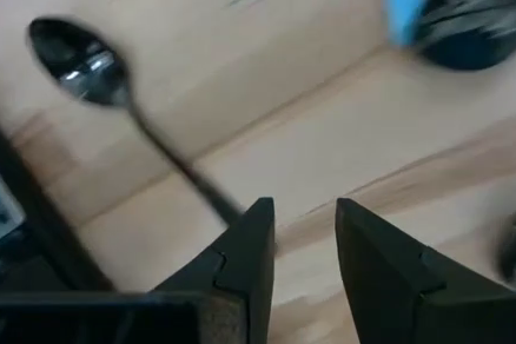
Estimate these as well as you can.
Q1. Estimate the vertical offset, in the end effector's frame, from the end-effector axis to the black spoon at (481, 14). [m]
A1. 0.054 metres up

Q2. please estimate depth for the black spoon at (481, 14)
[m]
A2. 0.141 metres

Q3. How far should you strafe to line up with the black spoon at (481, 14) (m)?
A3. 0.068 metres right

